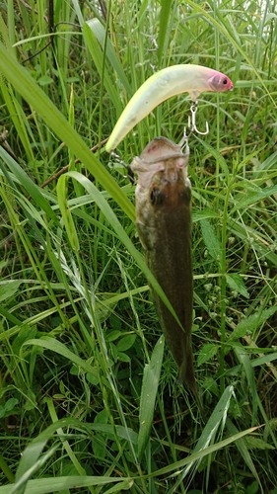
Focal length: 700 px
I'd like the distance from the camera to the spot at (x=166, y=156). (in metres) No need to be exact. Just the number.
0.54

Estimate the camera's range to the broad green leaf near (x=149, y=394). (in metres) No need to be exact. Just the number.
0.68

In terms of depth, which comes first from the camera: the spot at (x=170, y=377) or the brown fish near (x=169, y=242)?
brown fish near (x=169, y=242)

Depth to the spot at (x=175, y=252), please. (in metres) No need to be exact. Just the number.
0.58

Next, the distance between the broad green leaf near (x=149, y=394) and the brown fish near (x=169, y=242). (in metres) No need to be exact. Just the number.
0.18

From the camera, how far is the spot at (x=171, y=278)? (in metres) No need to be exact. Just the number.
0.59

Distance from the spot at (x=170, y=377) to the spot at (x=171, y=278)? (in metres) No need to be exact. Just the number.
0.23

